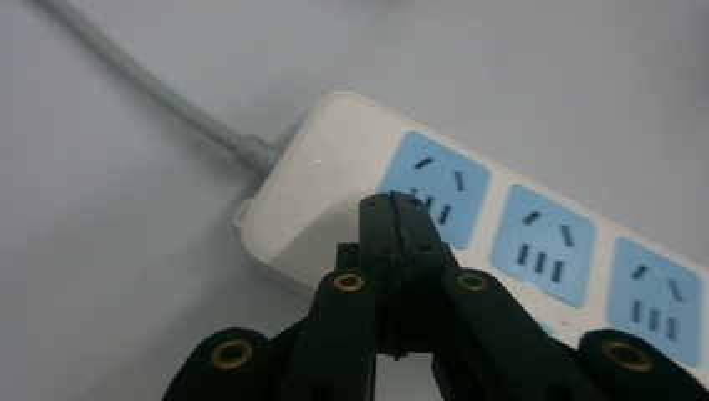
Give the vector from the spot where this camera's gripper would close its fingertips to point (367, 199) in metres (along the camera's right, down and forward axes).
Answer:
(-0.006, -0.008, 0.003)

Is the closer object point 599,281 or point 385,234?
point 385,234

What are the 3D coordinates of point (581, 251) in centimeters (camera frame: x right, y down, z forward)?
(7.8, 1.7, 12.4)

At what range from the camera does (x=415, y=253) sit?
7.7 centimetres

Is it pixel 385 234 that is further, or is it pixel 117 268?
pixel 117 268

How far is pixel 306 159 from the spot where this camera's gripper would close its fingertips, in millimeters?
34

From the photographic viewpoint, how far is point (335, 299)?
66mm

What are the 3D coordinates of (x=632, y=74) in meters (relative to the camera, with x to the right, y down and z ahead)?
(0.160, -0.073, 0.208)

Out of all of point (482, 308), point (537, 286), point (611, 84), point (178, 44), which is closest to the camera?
point (482, 308)

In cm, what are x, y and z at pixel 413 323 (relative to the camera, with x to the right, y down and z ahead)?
(1.3, 2.7, 8.0)

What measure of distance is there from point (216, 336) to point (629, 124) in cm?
22.5

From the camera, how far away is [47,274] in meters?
0.122

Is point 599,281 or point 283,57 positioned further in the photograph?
point 283,57

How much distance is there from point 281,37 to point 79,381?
6.24 inches

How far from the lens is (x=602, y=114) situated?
192 mm

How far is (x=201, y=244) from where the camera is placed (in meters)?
0.134

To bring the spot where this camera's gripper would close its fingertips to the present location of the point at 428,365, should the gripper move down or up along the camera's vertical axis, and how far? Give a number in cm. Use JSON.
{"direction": "down", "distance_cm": 5.1}

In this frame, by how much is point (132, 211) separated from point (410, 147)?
0.105 m

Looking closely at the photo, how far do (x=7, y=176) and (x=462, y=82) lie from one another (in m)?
0.195

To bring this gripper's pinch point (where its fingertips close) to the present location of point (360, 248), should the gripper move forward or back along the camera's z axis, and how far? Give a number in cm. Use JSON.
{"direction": "back", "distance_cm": 3.3}

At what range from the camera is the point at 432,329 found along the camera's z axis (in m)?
0.080

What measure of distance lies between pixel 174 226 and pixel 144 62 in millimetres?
79

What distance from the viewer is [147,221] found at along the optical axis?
0.133m

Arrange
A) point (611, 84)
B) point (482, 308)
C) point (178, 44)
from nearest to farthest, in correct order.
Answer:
point (482, 308) < point (178, 44) < point (611, 84)

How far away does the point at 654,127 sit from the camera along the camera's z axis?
195mm

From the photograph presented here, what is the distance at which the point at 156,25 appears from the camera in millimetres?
167

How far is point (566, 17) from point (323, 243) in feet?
0.695
